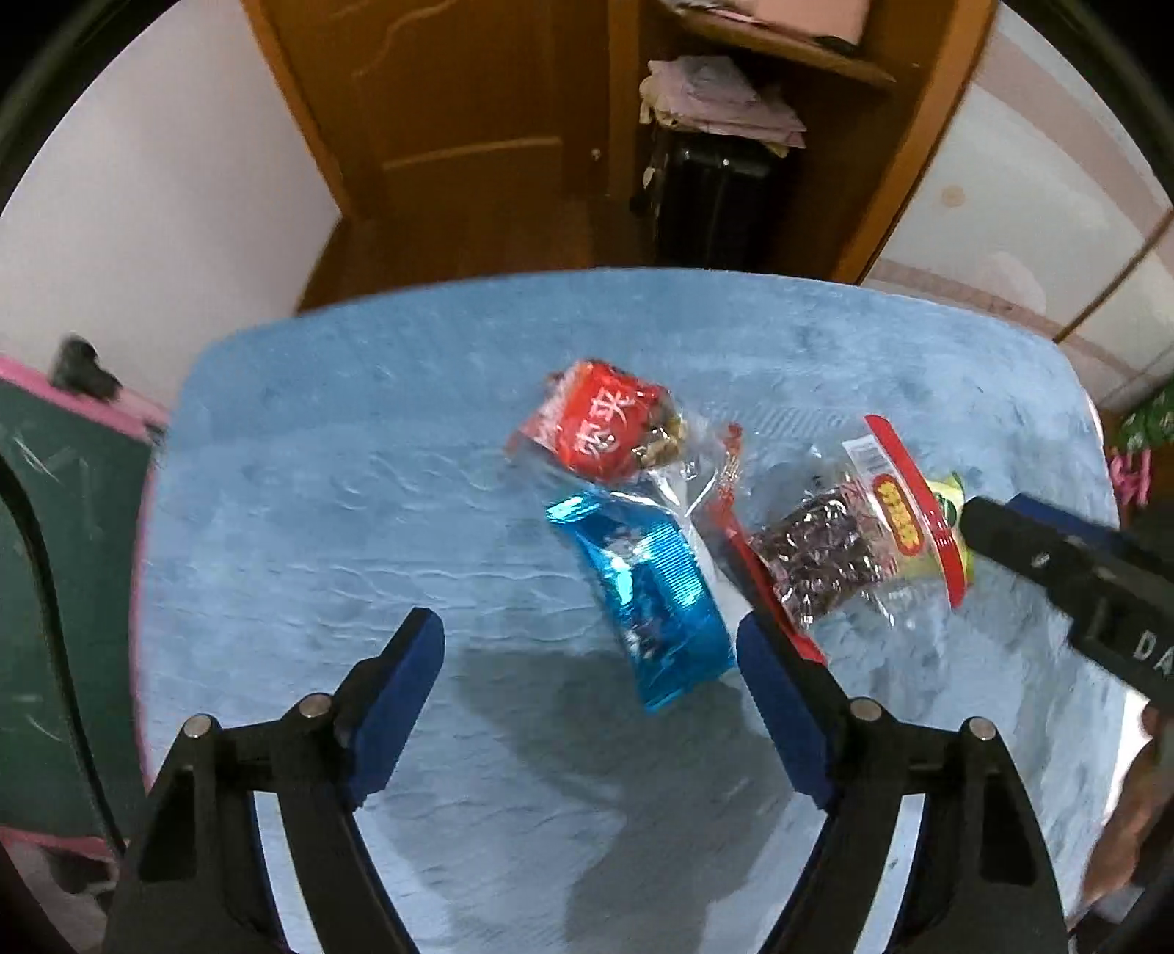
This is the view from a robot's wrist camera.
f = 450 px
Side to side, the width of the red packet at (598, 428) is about 5cm.
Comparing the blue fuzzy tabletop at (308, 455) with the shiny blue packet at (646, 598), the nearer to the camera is the shiny blue packet.
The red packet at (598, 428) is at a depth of 14cm.
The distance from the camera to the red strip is 13cm.
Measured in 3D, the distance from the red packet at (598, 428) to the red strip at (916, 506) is 12cm.
